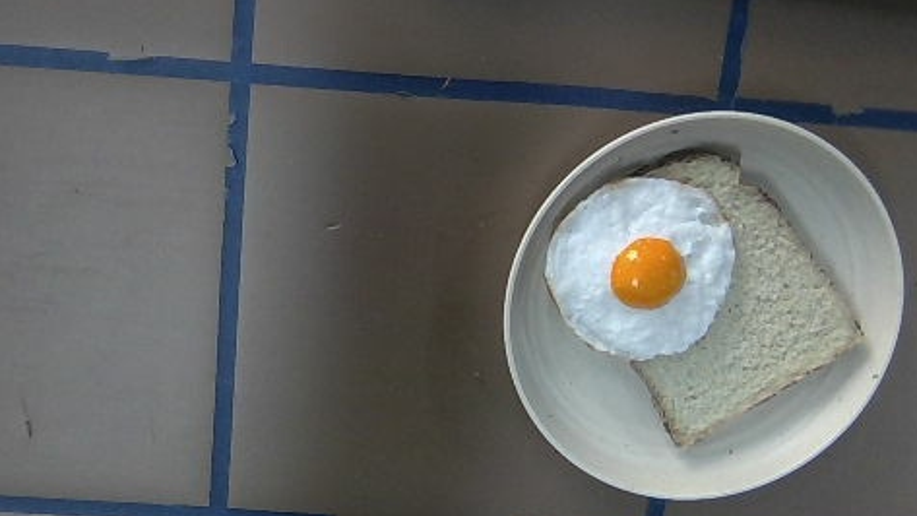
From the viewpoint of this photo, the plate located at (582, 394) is 475 millimeters away.
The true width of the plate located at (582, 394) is 199 millimeters.
